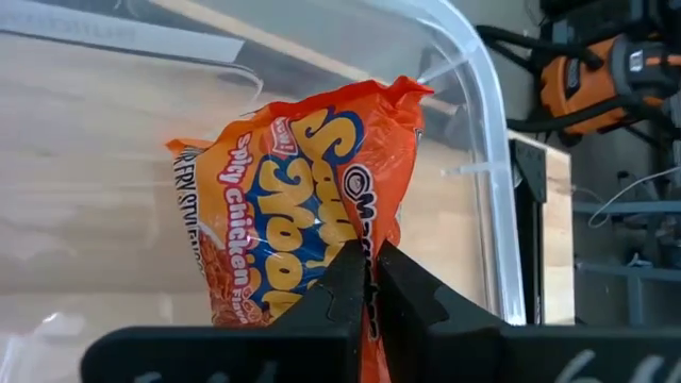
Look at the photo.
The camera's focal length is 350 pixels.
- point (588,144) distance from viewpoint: 240.3 cm
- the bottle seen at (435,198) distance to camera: not in this picture
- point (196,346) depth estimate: 3.5 cm
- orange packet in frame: yes
